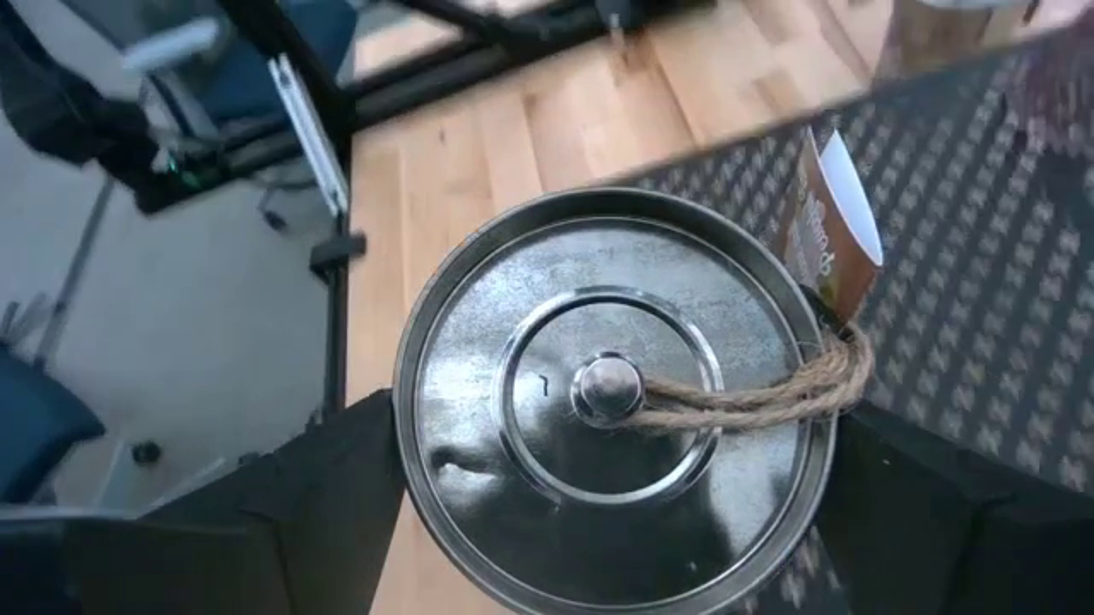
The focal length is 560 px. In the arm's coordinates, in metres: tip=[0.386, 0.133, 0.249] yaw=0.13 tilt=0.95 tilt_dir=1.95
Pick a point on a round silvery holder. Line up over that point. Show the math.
Round silvery holder: at (609, 287)
Spot straight below the gripper: (596, 404)
Offset right in the image ≈ 0.007 m
Offset up in the image ≈ 0.015 m
Image right, in the arm's axes = (cos(yaw), sin(yaw)) = (cos(0.13), sin(0.13)) = (0.992, 0.130)
Image up, in the arm's axes = (-sin(yaw), cos(yaw)) = (-0.130, 0.992)
Move = offset right × image right + offset up × image up = 0.007 × (0.992, 0.130) + 0.015 × (-0.130, 0.992) = (0.005, 0.016) m
New position = tip + move = (0.386, 0.133) + (0.005, 0.016) = (0.391, 0.149) m
Distance to move = √(0.005² + 0.016²) = 0.017 m
Already lined up (within 0.02 m)? 0.017 < 0.02, so yes
